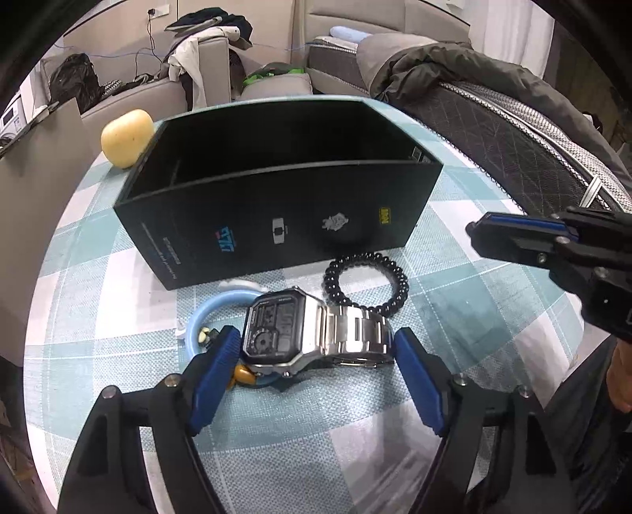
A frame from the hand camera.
Measured from the camera, the spot at (322, 347) is 97 mm away.
For the spot at (336, 282) versus the spot at (259, 465), closer to the camera is the spot at (259, 465).
The distance from the camera to the spot at (401, 337) comes out to 104 mm.
The spot at (422, 462) and the spot at (146, 393) differ in depth, and the closer of them is the spot at (146, 393).
In this image, the depth of the spot at (423, 278) is roughly 160 mm.
Taking depth into account, the spot at (259, 465) and the spot at (336, 282) are 111 mm apart.
